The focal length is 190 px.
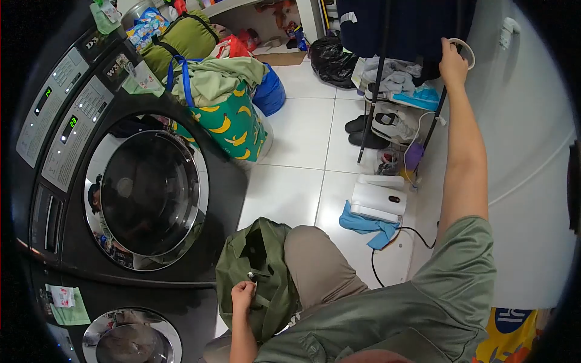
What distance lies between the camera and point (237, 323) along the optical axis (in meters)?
0.371

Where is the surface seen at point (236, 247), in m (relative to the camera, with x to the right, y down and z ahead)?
(-0.236, 0.231, 0.663)

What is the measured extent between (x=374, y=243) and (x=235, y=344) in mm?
704

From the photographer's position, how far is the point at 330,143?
1.061 meters

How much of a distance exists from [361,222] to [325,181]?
299 mm

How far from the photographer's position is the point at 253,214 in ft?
3.181

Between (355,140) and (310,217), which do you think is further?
(355,140)

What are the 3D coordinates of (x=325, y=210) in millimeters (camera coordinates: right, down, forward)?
(140, 115, 934)

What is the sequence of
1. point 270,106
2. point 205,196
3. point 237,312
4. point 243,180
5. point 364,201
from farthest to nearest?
point 270,106, point 243,180, point 364,201, point 205,196, point 237,312

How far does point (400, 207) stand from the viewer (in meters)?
0.772

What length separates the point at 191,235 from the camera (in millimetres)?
710

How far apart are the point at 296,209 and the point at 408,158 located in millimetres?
607

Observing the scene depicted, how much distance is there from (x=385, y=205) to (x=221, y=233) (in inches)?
34.54

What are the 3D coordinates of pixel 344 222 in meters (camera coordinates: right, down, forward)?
(0.217, 0.163, 0.836)

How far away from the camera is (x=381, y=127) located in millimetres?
815

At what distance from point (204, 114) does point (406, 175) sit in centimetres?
94.3

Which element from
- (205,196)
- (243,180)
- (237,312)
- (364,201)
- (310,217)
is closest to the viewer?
(237,312)

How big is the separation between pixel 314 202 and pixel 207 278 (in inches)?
28.76

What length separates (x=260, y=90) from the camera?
1.060m

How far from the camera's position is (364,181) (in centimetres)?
87.5

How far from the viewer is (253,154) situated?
2.840 feet

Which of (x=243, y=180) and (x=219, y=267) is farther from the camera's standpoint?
(x=243, y=180)
